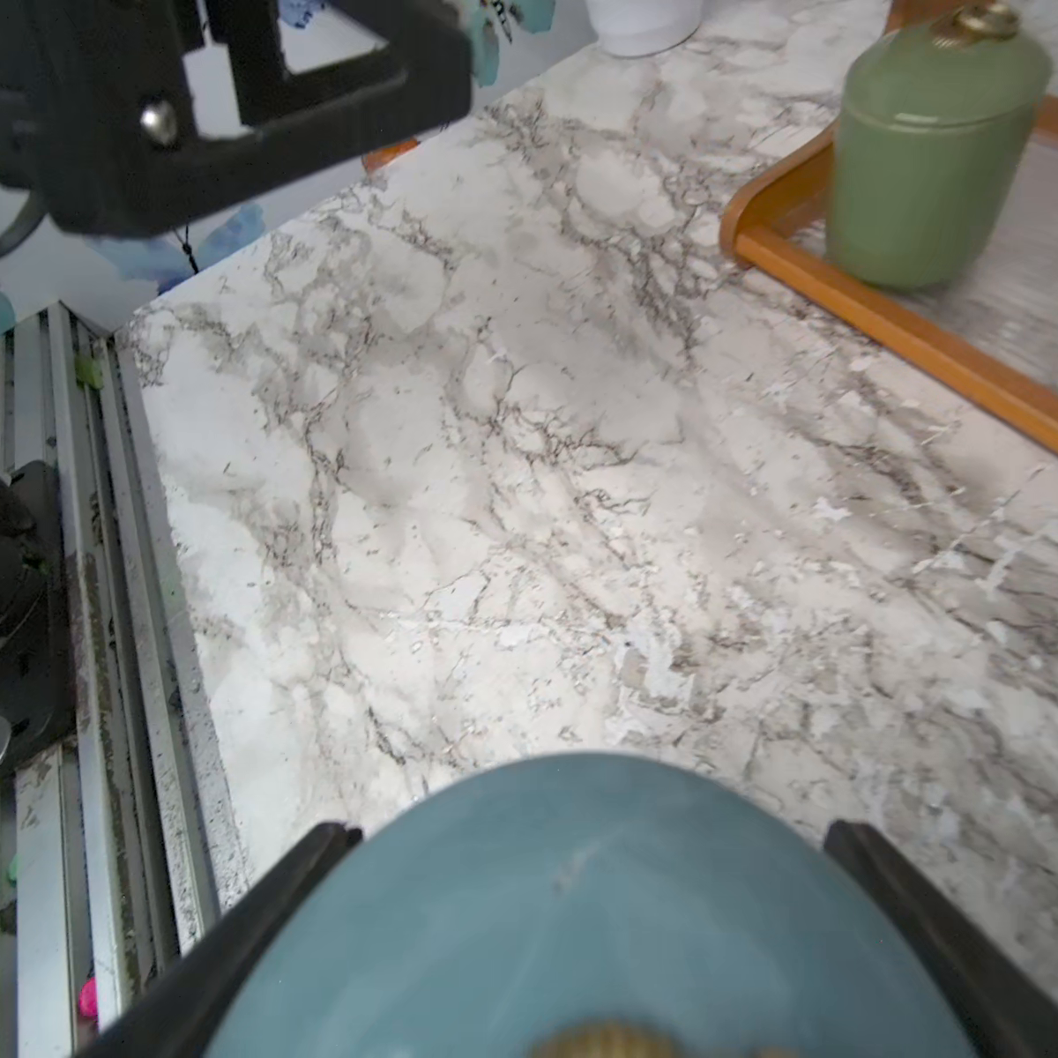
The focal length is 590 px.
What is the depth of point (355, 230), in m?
0.462
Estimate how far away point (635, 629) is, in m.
0.245
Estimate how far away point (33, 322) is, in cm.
49.3
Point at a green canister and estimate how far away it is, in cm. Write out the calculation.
Location: (945, 90)
Endpoints: (841, 108), (1015, 171)
Size in the image = √((1015 − 841)² + (171 − 108)²) = 185 px
Actual size ≈ 7.2 cm
Distance from the camera = focal length × actual size / size in the image = 590 × 7.2 / 185 = 23.0 cm
